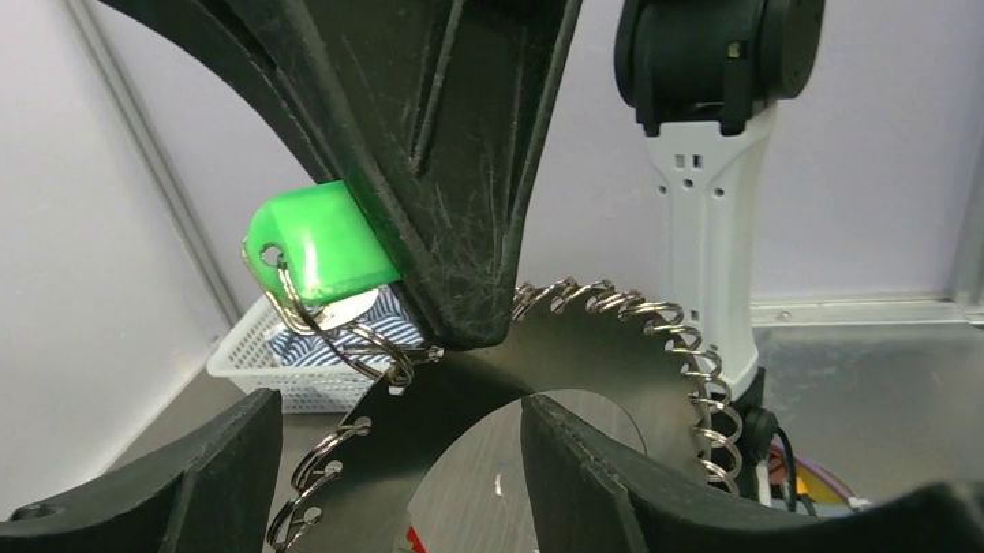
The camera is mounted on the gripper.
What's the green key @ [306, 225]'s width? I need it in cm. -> I'd put it at 2.2 centimeters.
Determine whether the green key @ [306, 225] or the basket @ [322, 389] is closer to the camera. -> Closer: the green key
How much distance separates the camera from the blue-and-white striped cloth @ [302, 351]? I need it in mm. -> About 840 millimeters.
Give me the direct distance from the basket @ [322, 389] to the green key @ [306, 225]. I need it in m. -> About 0.627 meters.
